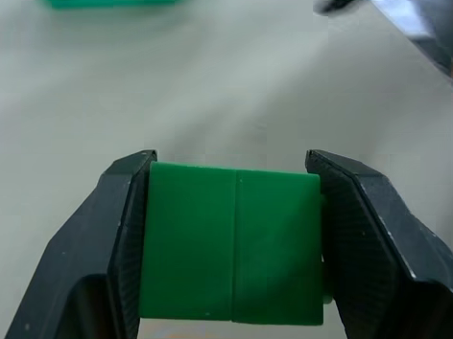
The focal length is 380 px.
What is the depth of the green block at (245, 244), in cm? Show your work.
Real span ≈ 3.7 cm
Edges: (145, 239), (319, 249)
Apparent span = √((319 - 145)² + (249 - 239)²) = 174 px
Depth = focal length × real span / apparent span = 380 × 3.7 / 174 = 8.1 cm
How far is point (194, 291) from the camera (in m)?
0.078
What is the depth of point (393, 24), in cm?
31.0
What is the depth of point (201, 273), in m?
0.079
